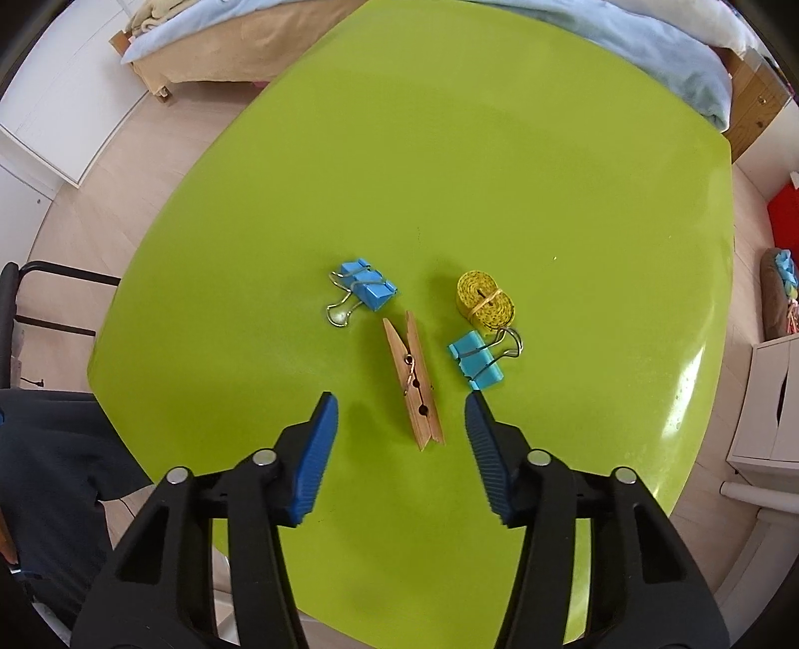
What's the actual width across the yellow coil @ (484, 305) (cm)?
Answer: 2.0 cm wide.
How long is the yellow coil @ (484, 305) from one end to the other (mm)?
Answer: I make the yellow coil @ (484, 305) about 29 mm.
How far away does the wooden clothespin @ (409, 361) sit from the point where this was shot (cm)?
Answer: I'd say 13.0 cm.
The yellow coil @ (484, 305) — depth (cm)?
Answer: Looks like 13.0 cm.
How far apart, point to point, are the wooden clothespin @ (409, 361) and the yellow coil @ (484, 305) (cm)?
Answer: About 4.1 cm apart.
